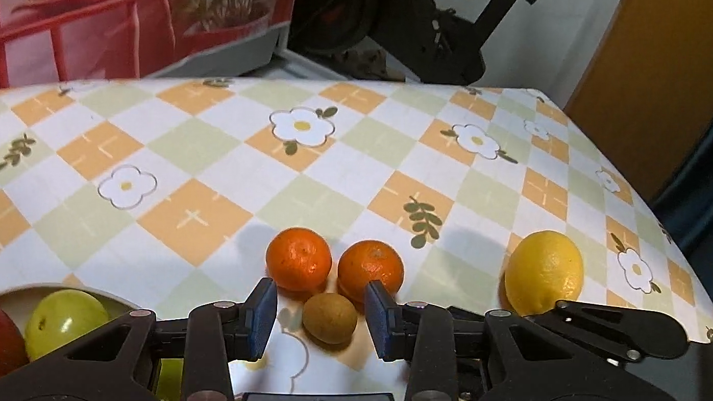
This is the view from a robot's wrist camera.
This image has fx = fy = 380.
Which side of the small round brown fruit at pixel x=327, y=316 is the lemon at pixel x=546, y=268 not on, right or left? Left
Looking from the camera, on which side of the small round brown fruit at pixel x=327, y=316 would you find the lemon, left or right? Right
